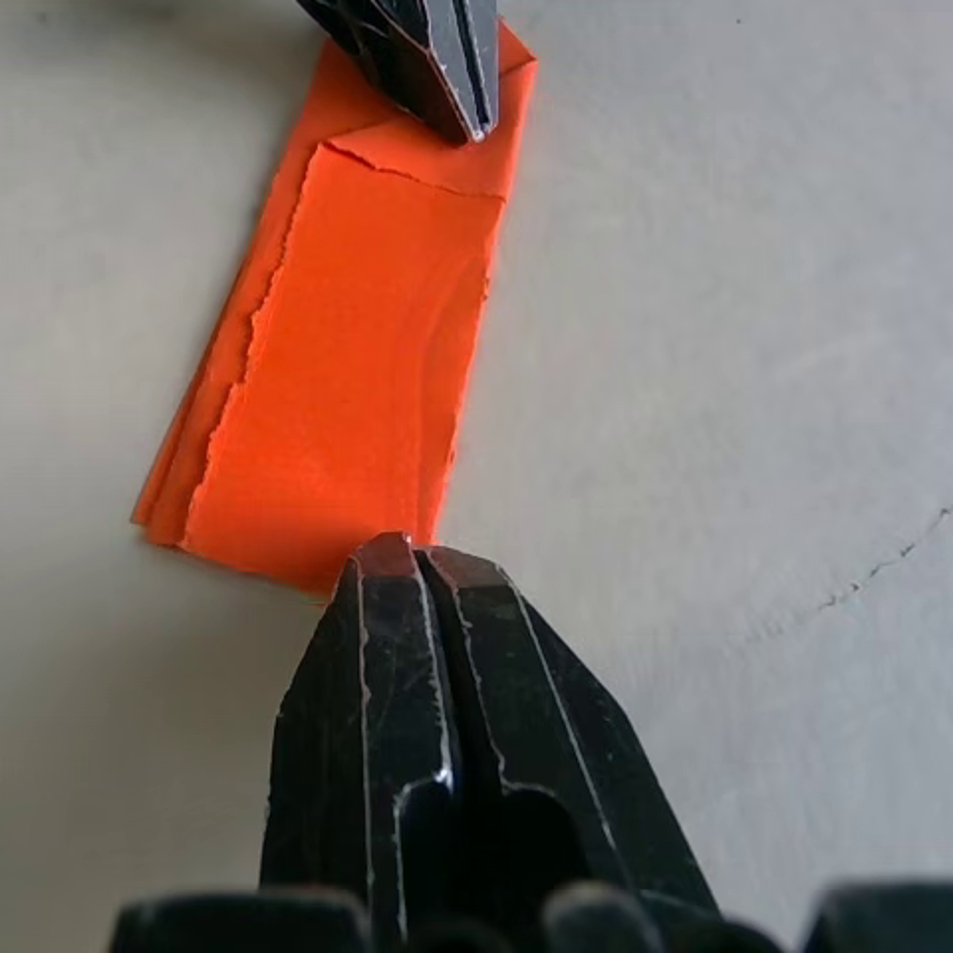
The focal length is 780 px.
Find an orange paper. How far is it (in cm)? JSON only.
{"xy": [312, 435], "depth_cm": 11.5}
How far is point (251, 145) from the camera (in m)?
0.14
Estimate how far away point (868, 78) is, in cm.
14.6
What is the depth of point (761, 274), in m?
0.13
